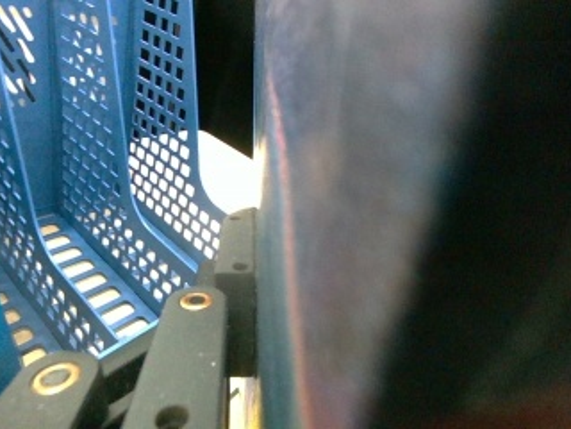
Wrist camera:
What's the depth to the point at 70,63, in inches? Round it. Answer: roughly 13 inches
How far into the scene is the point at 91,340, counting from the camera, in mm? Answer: roughly 260 millimetres
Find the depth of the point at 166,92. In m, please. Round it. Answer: roughly 0.39 metres
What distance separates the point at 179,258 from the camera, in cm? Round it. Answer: roughly 32 centimetres
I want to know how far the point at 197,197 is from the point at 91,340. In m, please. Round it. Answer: roughly 0.19 metres
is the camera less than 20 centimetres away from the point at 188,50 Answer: nope
